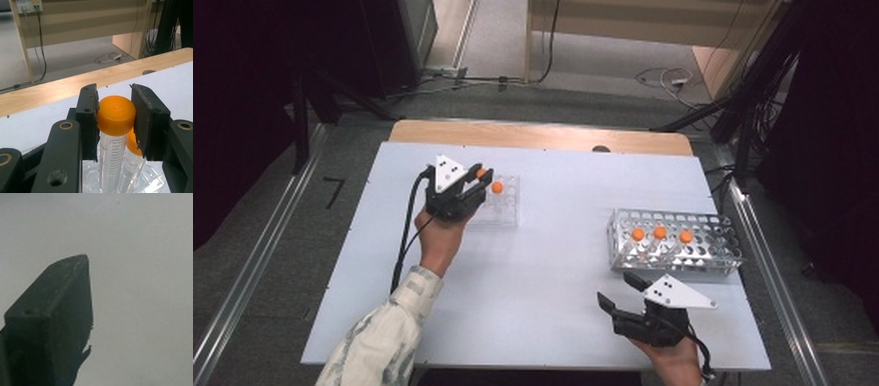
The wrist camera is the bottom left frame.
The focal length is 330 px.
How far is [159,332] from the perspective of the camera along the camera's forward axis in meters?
0.190

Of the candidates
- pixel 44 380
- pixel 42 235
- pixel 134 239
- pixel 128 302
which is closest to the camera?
pixel 44 380

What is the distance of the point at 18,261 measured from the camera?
251 millimetres

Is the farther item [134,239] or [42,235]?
[42,235]

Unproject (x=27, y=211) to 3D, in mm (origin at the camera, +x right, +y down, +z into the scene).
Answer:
(-55, -65, 287)

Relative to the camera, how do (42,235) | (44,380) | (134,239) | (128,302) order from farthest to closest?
1. (42,235)
2. (134,239)
3. (128,302)
4. (44,380)

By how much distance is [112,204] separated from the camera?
0.275m

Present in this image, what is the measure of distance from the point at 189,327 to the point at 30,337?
0.132 m

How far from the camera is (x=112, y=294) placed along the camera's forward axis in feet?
0.706

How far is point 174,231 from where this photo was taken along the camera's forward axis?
24.1 cm

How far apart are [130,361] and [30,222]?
15.1cm

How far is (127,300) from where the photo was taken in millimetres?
210

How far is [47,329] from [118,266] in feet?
0.527

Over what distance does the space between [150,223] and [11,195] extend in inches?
5.18

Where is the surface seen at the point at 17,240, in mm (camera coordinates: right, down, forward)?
(-58, -38, 266)

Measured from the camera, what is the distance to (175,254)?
22.6 centimetres

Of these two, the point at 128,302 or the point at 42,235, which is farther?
the point at 42,235

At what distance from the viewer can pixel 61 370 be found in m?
0.079

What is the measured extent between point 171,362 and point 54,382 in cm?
11.4

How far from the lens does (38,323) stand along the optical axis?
0.073 m

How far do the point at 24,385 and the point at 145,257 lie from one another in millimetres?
167

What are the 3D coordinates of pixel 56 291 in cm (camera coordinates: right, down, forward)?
(-0.9, 0.0, 8.2)

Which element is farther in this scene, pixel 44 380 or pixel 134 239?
pixel 134 239
